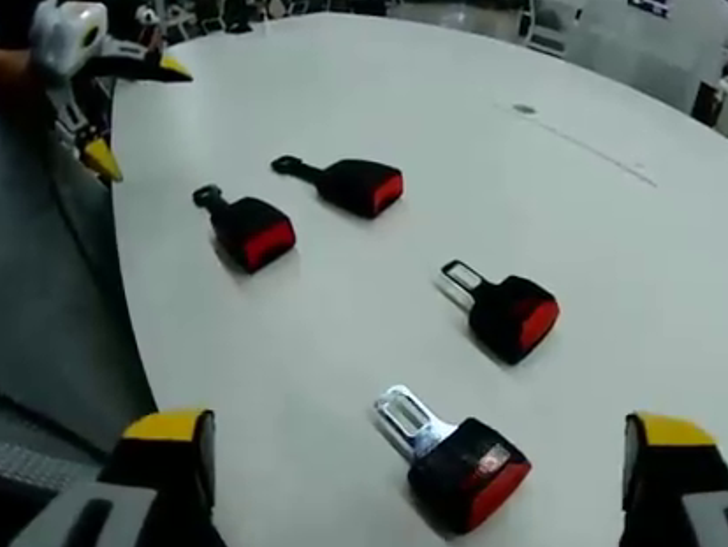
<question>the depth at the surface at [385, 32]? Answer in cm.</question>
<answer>It's about 106.5 cm away.</answer>
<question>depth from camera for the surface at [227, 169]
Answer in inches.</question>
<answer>It's roughly 15.8 in from the lens.</answer>
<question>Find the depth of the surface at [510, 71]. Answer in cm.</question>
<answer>About 74.7 cm from the camera.</answer>
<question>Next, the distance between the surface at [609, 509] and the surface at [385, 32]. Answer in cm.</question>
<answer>Approximately 132.2 cm.</answer>
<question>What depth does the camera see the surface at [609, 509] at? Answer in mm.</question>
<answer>Roughly 146 mm.</answer>
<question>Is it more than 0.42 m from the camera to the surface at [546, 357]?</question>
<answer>no</answer>
